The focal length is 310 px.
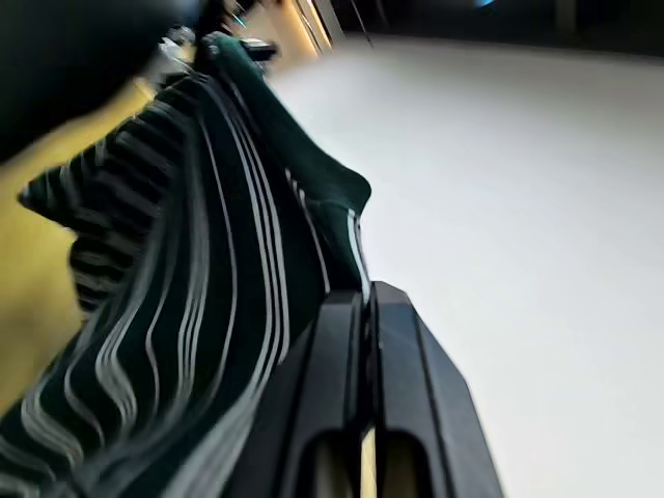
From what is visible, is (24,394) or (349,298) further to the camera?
(24,394)

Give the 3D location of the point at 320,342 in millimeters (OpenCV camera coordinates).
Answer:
(-4, 16, 69)

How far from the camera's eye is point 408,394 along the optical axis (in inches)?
2.41

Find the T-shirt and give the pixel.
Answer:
(206, 270)

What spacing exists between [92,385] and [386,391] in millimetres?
136

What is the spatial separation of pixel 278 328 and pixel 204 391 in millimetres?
40

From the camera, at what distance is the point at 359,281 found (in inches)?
3.56

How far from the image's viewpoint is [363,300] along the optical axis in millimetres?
84

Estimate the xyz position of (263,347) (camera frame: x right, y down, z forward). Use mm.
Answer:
(-29, 30, 118)

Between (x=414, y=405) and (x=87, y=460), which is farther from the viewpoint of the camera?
(x=87, y=460)

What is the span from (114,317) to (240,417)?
87 millimetres

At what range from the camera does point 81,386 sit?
5.24 inches

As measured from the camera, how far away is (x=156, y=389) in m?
0.13

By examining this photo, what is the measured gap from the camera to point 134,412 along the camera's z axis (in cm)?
12.8

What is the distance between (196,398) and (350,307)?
84 millimetres

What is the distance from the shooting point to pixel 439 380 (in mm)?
62

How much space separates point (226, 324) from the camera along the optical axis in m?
0.13

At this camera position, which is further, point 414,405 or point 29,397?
point 29,397
